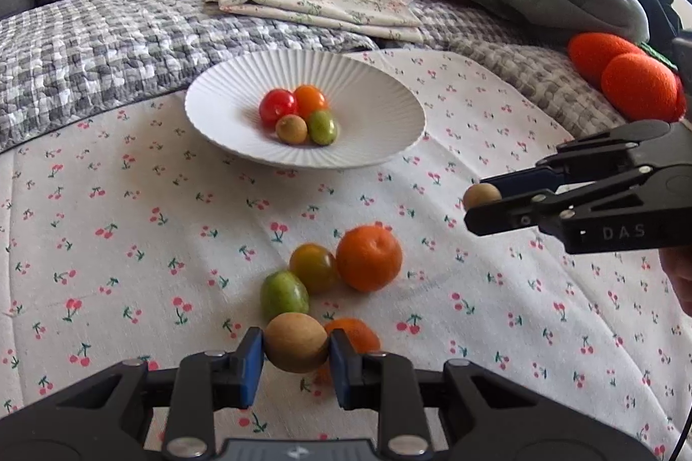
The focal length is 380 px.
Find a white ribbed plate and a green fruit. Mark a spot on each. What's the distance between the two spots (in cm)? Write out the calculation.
White ribbed plate: pixel (221, 121), depth ≈ 30.2 cm
Green fruit: pixel (284, 294), depth ≈ 20.4 cm
Gap across the image ≈ 14.4 cm
Depth gap = 30.2 - 20.4 = 9.8 cm
Distance = √(gap across the image² + depth gap²) = √(14.4² + 9.8²) = 17.4 cm
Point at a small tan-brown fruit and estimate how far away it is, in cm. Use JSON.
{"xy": [296, 342], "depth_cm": 14.1}
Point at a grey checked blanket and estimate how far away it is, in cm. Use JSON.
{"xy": [50, 61], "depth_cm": 31.9}
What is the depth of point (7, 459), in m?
0.043
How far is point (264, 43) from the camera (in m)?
0.404
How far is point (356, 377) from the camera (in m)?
0.104
